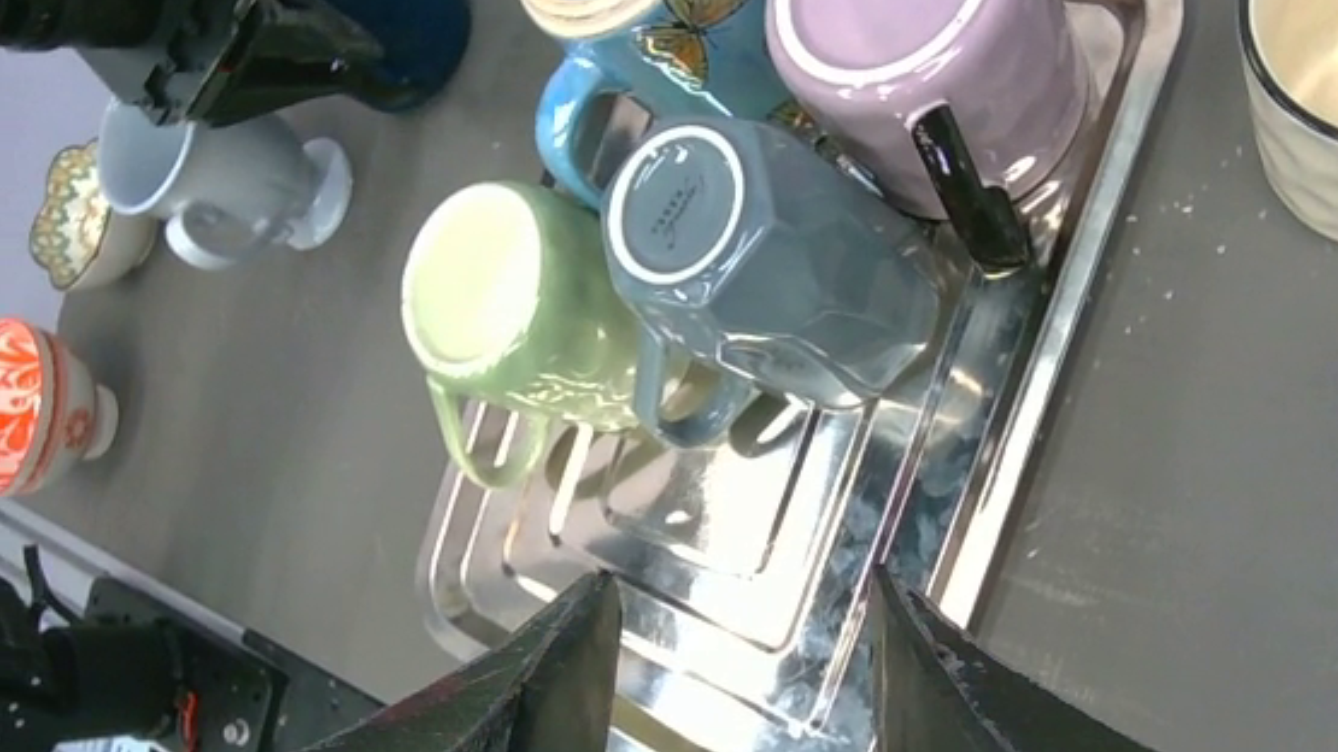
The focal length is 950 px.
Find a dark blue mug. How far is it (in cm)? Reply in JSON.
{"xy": [425, 22], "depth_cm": 46.7}
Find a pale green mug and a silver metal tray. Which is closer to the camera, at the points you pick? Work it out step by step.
Pale green mug: at (517, 324), depth ≈ 33.0 cm
Silver metal tray: at (743, 548), depth ≈ 37.9 cm
Depths: 33.0 < 37.9
Closer to the camera: pale green mug
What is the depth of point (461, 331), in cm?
34.3
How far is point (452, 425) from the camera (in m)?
0.376
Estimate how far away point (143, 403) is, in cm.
61.1
